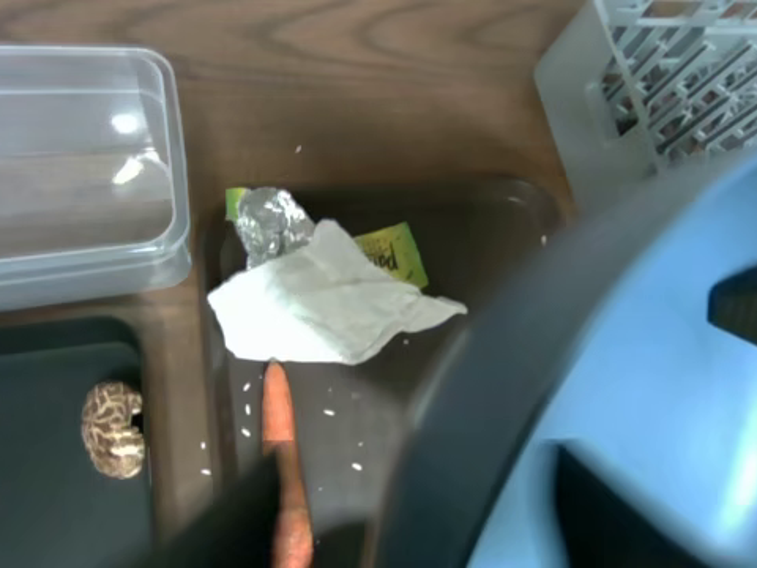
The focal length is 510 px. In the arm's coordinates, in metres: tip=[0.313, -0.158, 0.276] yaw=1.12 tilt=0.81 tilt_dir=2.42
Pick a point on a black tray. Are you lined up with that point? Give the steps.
Black tray: pixel (16, 507)
Going straight down, the gripper lands at: (303, 456)
Gap right in the image ≈ -0.167 m
Gap up in the image ≈ -0.032 m
Image right, in the arm's axes = (cos(yaw), sin(yaw)) = (cos(1.12), sin(1.12)) = (0.436, 0.900)
Image up, in the arm's axes = (-sin(yaw), cos(yaw)) = (-0.900, 0.436)
Move = gap right × image right + gap up × image up = -0.167 × (0.436, 0.900) + (-0.032) × (-0.900, 0.436) = (-0.044, -0.164) m
New position = tip + move = (0.313, -0.158) + (-0.044, -0.164) = (0.269, -0.322) m
Distance to move = √((-0.044)² + (-0.164)²) = 0.170 m
Lined up (within 0.02 m)? 0.170 ≥ 0.02, so no
